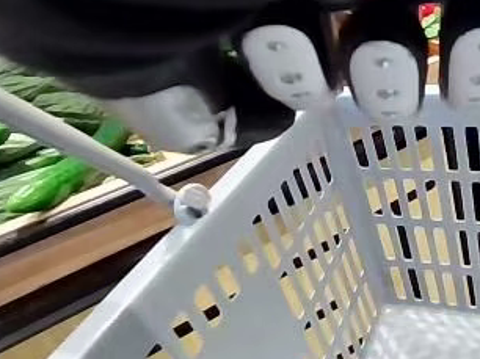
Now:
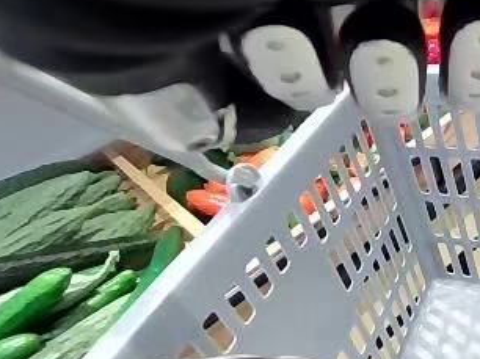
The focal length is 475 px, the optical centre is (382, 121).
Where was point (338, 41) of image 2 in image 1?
on the gripper
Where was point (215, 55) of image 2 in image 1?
on the gripper
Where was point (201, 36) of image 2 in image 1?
on the gripper
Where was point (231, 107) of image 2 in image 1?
on the gripper
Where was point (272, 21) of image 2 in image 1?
on the gripper
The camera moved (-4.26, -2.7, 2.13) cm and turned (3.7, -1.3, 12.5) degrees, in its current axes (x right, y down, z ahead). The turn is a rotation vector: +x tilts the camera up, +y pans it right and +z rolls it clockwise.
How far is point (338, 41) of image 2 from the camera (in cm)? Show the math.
Match in image 1: it moves with the camera, so can't triangulate
Depth by eye ≈ 8.4 cm
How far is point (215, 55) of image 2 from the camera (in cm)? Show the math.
Match in image 1: it moves with the camera, so can't triangulate
Depth by eye ≈ 8.3 cm
